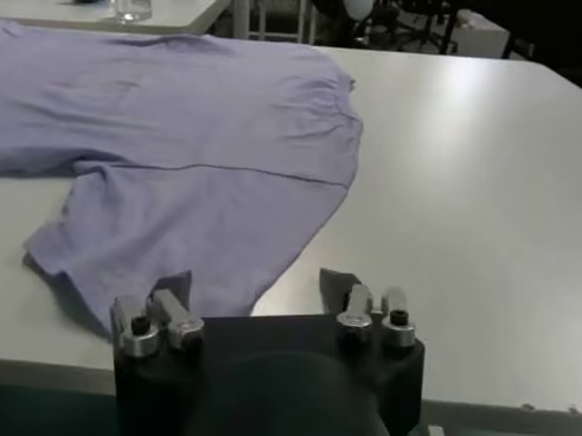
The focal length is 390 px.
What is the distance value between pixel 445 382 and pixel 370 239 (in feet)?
0.42

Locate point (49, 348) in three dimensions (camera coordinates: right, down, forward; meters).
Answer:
(-0.150, 0.081, 0.234)

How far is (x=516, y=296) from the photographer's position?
1.004ft

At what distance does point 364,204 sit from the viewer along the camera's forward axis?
37.9 cm

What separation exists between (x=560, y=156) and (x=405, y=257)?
0.954 ft

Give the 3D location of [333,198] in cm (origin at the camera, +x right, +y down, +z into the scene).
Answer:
(4.0, -1.9, 37.8)

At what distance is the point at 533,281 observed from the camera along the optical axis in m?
0.32

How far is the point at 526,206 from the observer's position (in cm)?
39.8

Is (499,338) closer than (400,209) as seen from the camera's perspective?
Yes

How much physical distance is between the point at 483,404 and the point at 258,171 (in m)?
0.27

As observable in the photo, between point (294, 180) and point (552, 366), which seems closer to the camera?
point (552, 366)

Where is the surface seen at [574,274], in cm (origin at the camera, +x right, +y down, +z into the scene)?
(23.2, 4.6, 33.1)

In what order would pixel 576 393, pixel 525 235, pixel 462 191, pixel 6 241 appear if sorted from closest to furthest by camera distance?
pixel 576 393 < pixel 6 241 < pixel 525 235 < pixel 462 191

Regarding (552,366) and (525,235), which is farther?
(525,235)

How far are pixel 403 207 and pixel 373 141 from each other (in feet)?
0.40

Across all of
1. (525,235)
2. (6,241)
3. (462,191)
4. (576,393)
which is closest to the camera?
(576,393)

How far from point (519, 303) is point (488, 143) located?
255 millimetres

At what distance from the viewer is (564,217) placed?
1.278ft

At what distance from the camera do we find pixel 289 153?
0.43 meters

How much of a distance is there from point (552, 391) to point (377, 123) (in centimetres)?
34.6

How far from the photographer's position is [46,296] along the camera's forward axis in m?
0.26

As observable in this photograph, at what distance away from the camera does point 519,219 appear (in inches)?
14.95

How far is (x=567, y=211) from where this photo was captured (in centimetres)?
39.9
